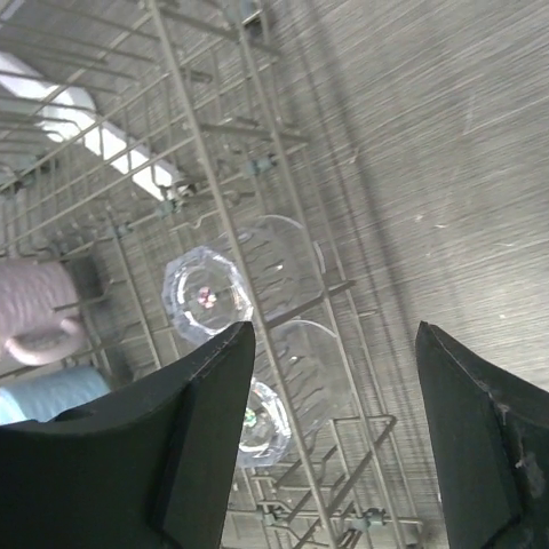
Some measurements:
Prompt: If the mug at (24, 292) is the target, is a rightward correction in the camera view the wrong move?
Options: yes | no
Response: yes

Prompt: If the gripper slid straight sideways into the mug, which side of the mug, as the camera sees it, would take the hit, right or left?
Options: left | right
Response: right

